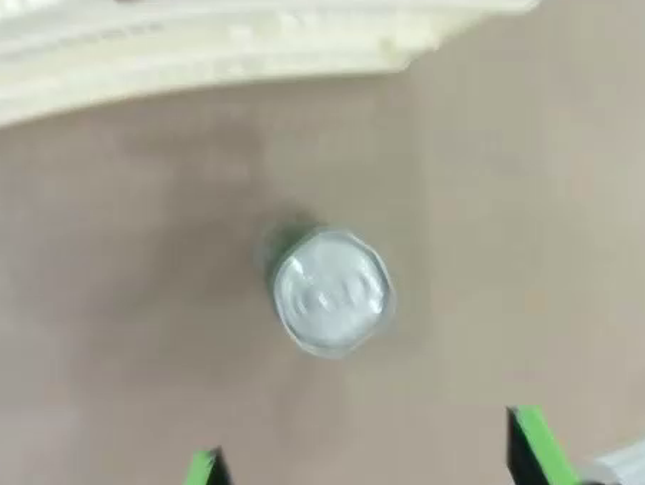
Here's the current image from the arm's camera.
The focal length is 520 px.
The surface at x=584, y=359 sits 40.4 centimeters from the camera.
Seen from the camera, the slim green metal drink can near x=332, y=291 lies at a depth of 21.5 centimeters.
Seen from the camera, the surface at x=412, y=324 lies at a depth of 37.1 centimeters.
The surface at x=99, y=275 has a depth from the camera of 32.9 centimeters.
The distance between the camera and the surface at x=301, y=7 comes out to 18.4 centimeters.
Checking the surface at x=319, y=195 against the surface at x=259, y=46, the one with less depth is the surface at x=259, y=46.
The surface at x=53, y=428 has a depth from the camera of 33.3 centimeters.
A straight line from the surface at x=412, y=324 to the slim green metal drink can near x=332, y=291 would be 17.2 centimeters long.
